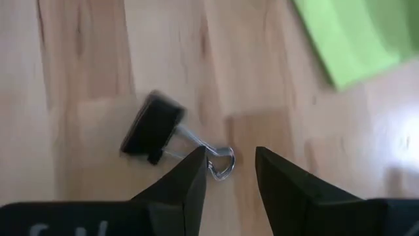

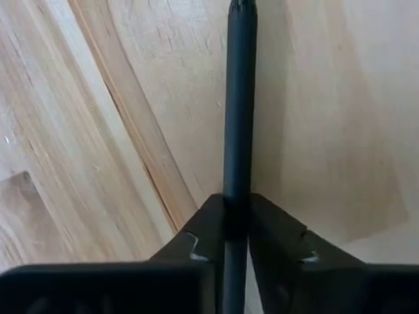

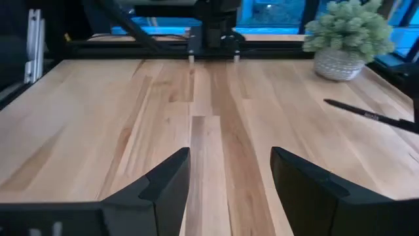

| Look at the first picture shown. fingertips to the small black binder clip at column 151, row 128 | 1.7 inches |
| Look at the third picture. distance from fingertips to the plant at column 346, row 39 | 14.6 inches |
